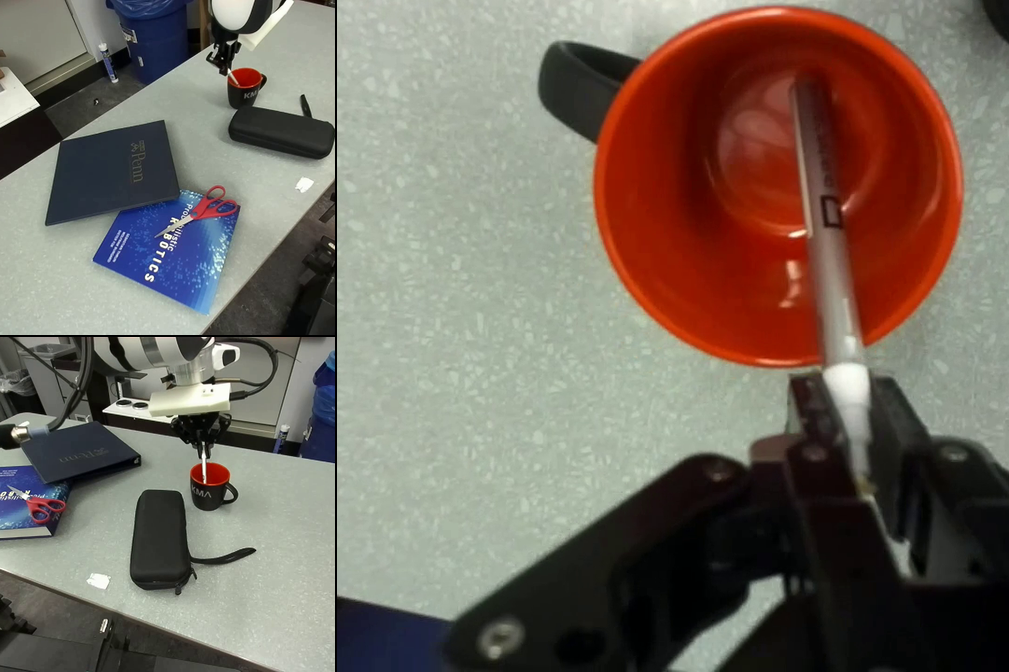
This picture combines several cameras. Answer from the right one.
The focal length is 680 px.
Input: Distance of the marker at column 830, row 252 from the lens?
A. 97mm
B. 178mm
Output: B
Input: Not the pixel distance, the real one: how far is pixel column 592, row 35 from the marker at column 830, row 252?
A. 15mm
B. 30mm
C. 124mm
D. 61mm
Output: C
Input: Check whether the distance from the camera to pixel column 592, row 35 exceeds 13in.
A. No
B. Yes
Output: A
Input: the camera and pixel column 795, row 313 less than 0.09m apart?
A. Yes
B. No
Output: B
